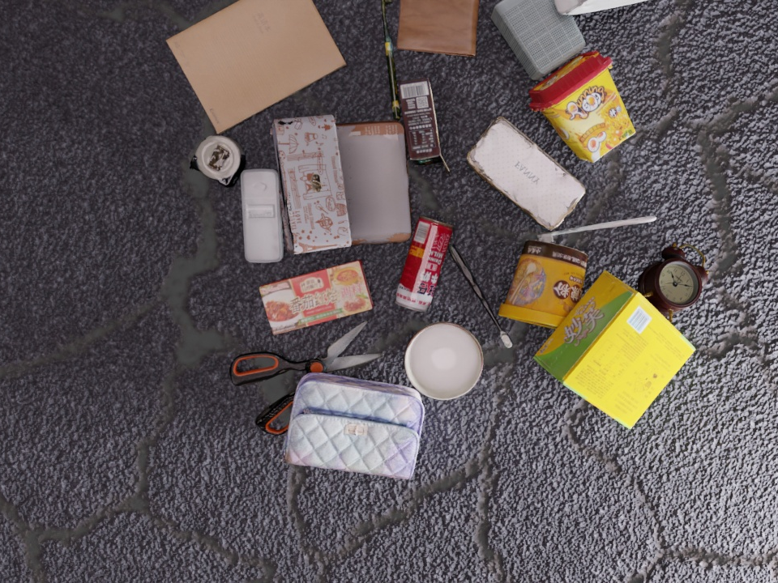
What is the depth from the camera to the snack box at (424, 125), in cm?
103.3
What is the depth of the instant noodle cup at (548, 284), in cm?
106.6
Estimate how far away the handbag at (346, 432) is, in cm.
108.4
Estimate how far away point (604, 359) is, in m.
1.010
